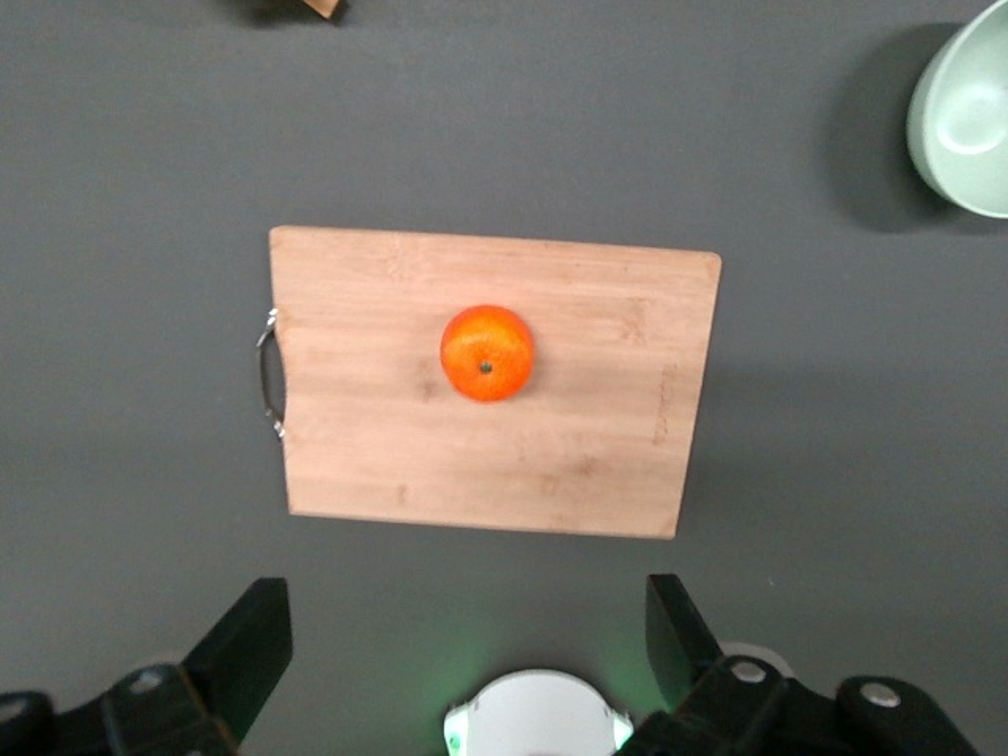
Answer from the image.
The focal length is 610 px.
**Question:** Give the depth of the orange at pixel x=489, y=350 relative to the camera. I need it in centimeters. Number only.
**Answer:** 41.4

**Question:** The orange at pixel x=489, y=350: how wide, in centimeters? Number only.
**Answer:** 6.4

